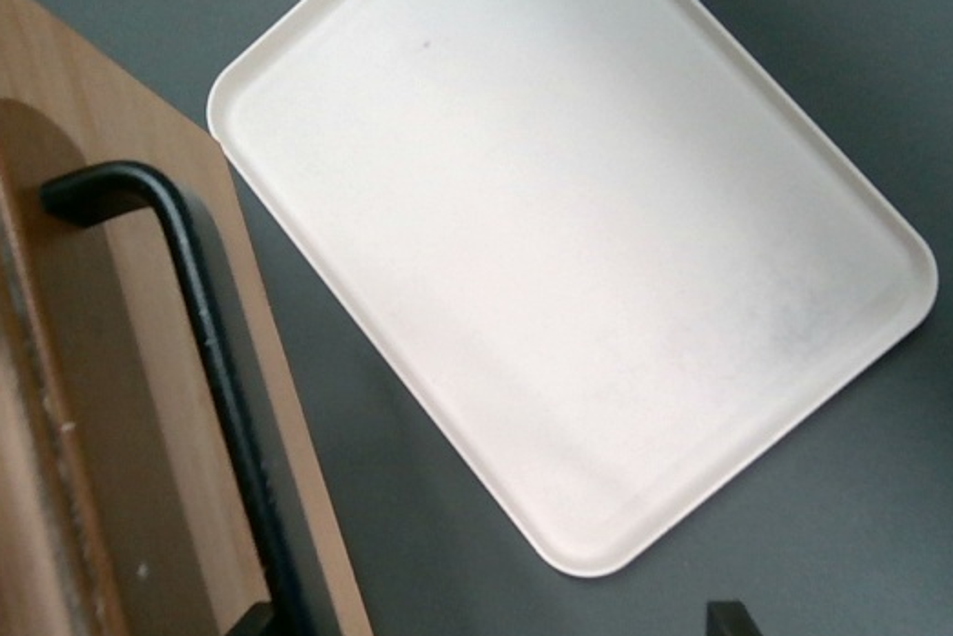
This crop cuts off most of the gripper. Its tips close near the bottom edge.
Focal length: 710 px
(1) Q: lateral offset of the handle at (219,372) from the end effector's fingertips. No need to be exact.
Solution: Left 2 in.
